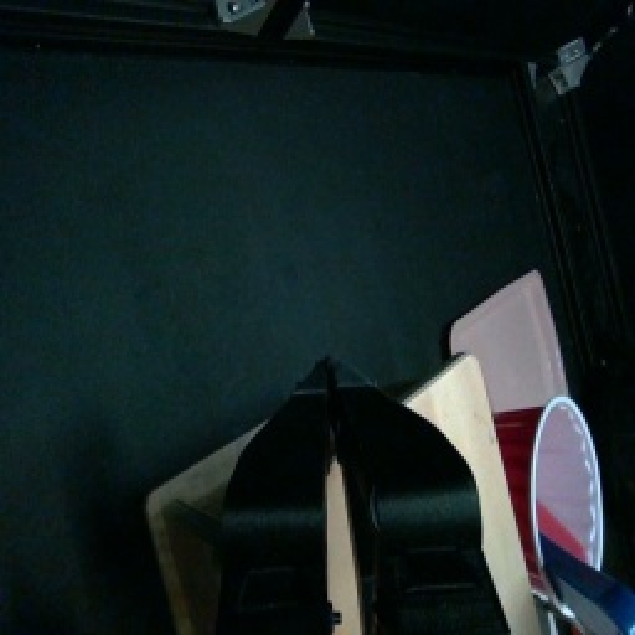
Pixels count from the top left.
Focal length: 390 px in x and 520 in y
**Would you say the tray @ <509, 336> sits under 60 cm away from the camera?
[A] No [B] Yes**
B

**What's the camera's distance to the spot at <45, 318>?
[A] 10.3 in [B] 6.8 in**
B

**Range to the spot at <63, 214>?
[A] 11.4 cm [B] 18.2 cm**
B

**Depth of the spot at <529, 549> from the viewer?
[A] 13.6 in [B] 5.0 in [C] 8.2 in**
C

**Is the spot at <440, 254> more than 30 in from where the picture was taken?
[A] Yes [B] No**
B

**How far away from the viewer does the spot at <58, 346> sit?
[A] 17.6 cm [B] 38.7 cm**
A

